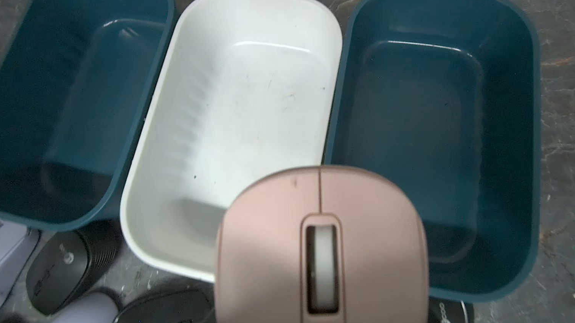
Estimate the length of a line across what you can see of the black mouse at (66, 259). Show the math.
Actual size ≈ 5.8 cm
Edge pixels: (48, 241), (92, 285)
Size in pixels = √((92 - 48)² + (285 - 241)²) = 62 px
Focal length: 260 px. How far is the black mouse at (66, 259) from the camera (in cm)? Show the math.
Depth = focal length × actual size / size in pixels = 260 × 5.8 / 62 = 24.3 cm
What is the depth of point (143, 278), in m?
0.266
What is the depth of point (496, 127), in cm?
25.3
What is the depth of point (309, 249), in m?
0.066
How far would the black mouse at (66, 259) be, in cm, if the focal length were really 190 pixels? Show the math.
Depth = focal length × actual size / size in pixels = 190 × 5.8 / 62 = 17.8 cm
